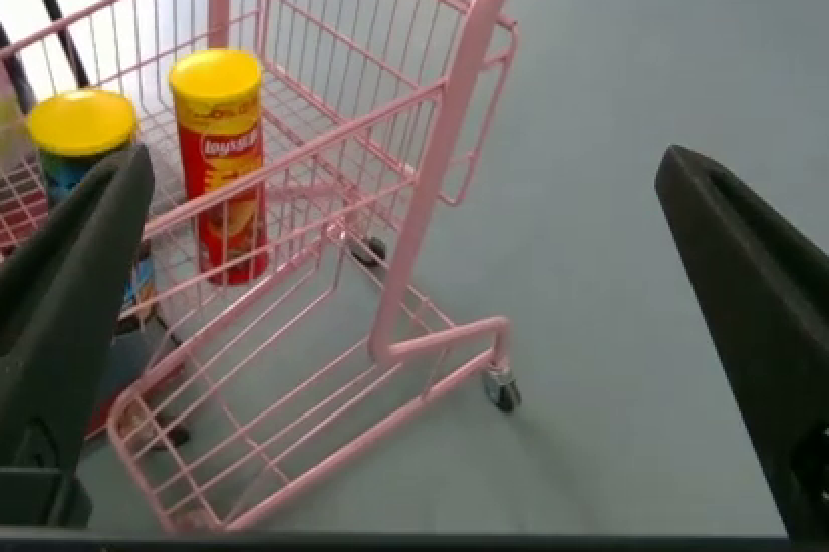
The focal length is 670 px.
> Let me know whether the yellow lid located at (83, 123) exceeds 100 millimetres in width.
No
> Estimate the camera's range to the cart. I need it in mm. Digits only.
1109
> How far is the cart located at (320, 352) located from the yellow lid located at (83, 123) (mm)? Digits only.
754
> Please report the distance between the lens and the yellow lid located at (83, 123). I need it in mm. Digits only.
429
